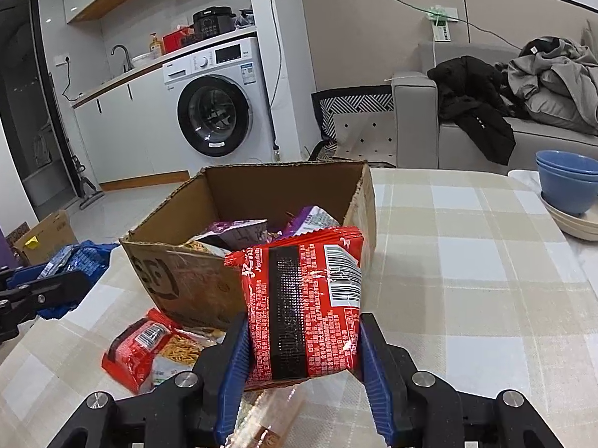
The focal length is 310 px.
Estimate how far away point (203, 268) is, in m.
0.226
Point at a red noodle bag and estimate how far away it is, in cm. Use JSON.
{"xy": [144, 347], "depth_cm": 24.9}
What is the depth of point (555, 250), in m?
0.303
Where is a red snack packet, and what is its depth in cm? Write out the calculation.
Pixel: (304, 304)
Edges: (248, 316), (360, 296)
Size in pixels = √((360 − 248)² + (316 − 296)²) = 114 px
Real size ≈ 4.3 cm
Distance from the camera = focal length × real size / size in pixels = 310 × 4.3 / 114 = 11.7 cm
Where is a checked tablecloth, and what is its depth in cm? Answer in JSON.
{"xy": [464, 274], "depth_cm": 30.8}
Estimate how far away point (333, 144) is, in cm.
214.8
